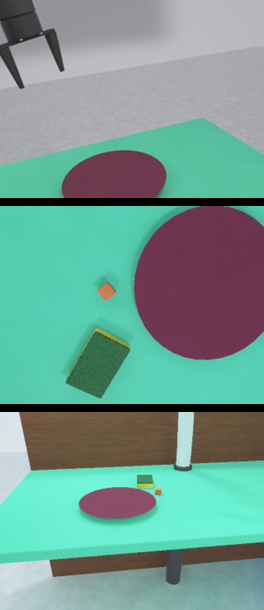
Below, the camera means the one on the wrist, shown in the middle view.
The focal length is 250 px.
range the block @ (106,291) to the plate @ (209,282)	6.8 inches
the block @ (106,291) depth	15.8 inches
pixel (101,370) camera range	16.7 inches
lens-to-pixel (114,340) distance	16.6 inches
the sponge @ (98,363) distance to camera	16.6 inches
